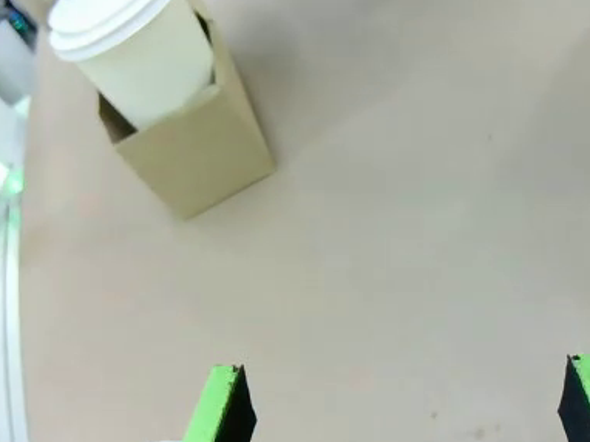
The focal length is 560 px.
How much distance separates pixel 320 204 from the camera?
1.260 ft

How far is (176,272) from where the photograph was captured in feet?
1.312

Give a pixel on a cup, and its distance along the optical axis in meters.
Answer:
[135, 33], 0.292 meters

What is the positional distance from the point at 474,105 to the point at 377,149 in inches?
3.03

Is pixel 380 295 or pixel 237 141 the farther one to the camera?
pixel 237 141

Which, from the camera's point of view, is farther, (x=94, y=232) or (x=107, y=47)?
(x=94, y=232)

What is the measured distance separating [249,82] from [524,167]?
252 millimetres

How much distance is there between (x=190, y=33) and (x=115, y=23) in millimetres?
59

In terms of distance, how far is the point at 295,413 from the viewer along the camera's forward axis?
31.2 cm

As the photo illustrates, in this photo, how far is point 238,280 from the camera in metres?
0.375

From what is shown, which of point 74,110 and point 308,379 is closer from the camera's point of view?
point 308,379

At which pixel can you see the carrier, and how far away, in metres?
(190, 149), 0.375 metres

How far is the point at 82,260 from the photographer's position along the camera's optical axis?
44.5cm

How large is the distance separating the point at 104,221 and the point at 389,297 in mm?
258

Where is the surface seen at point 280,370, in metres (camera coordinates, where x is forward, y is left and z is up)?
(0.329, 0.010, -0.089)

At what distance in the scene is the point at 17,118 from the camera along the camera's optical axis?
822 millimetres

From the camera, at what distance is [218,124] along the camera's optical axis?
367mm

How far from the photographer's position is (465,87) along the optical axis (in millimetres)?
394

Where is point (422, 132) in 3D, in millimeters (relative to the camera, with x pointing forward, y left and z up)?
(386, -89, 63)
